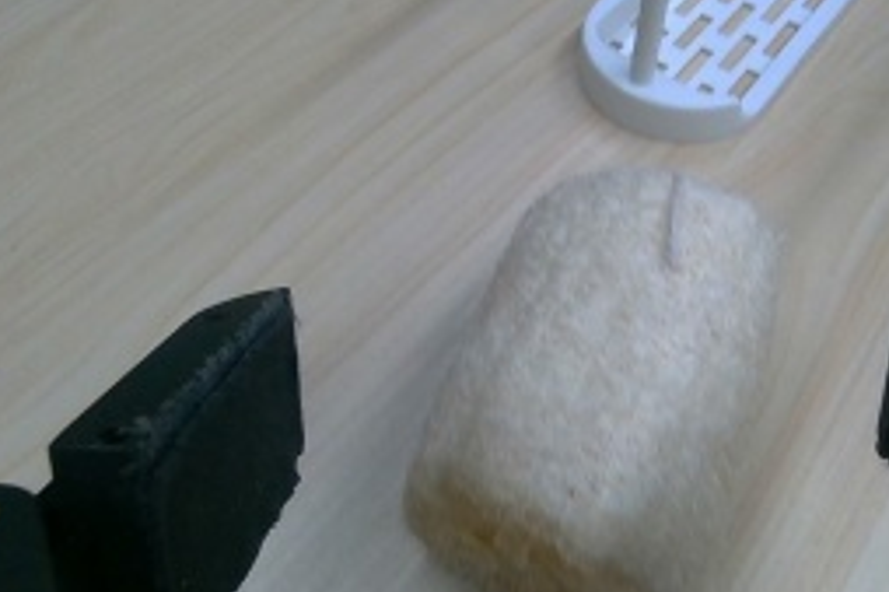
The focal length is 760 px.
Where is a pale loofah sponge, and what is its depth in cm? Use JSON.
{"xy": [572, 467], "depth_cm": 12.5}
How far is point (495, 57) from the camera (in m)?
0.267
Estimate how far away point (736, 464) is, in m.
0.144
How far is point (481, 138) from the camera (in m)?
0.246
